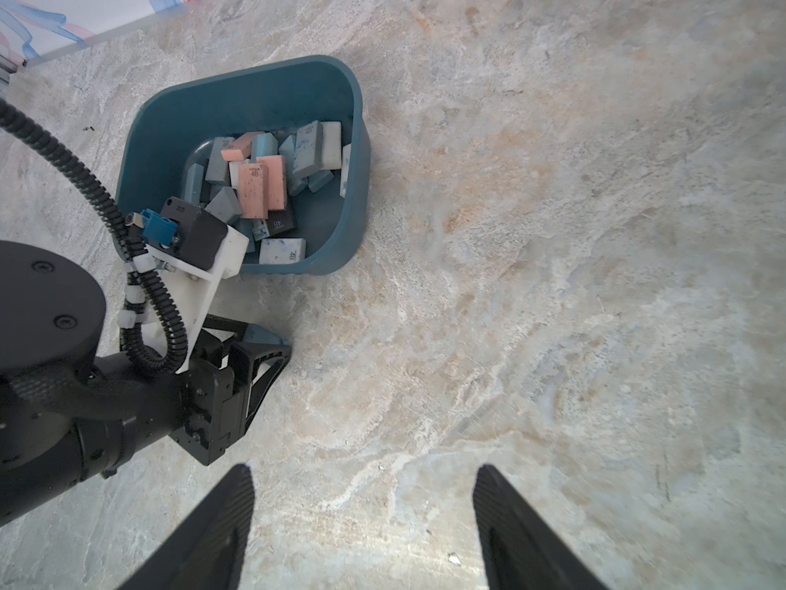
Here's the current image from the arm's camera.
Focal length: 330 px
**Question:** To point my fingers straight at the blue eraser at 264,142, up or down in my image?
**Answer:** up

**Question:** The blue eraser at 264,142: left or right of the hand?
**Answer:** left

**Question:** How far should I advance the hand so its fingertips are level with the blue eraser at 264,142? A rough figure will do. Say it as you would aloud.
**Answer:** twenty-eight centimetres

